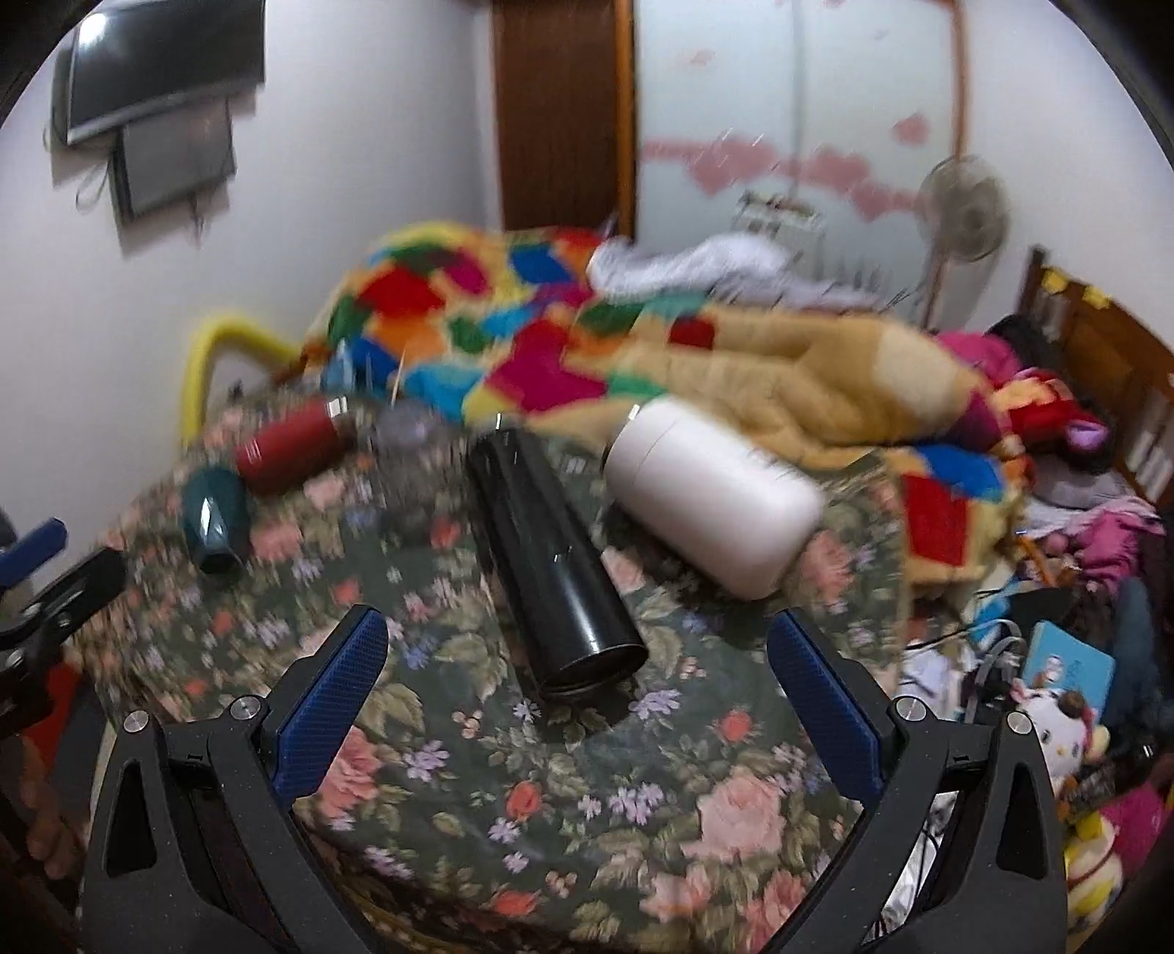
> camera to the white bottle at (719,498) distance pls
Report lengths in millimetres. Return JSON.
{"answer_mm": 249}
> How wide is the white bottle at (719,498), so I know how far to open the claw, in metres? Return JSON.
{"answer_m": 0.083}
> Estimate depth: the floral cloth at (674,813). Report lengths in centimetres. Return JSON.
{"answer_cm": 19.0}
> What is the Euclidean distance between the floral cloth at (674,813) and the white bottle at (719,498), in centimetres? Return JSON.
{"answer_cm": 17.9}
